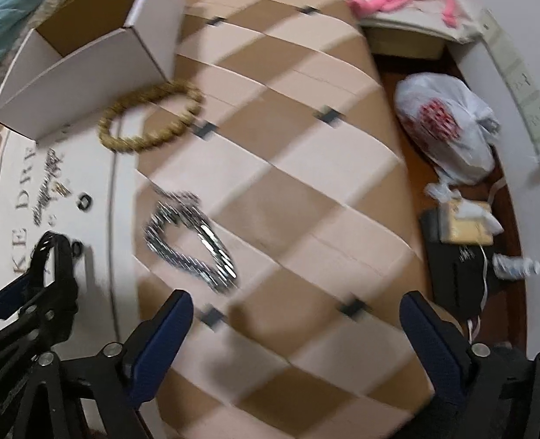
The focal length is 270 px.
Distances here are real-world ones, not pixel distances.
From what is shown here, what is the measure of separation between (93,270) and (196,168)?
108 millimetres

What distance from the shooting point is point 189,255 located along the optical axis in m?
0.158

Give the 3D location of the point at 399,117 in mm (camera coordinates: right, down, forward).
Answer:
(307, -246, 558)

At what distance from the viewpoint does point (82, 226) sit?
0.558 feet

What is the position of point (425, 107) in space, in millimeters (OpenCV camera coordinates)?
(323, -237, 462)

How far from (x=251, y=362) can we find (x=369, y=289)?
0.082m

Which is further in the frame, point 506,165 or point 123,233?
point 506,165

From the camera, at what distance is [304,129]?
16.3cm

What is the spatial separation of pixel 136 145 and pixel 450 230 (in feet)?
1.904

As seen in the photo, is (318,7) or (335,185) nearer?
(335,185)

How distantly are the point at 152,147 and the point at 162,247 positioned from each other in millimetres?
71

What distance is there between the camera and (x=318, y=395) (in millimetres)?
137

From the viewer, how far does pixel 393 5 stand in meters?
0.454

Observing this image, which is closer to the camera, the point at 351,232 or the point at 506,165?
the point at 351,232

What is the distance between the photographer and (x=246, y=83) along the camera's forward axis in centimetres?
17.4

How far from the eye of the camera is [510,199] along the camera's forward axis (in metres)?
0.467

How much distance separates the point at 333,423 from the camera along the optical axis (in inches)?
5.20

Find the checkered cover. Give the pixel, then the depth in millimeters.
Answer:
(298,192), 157 millimeters
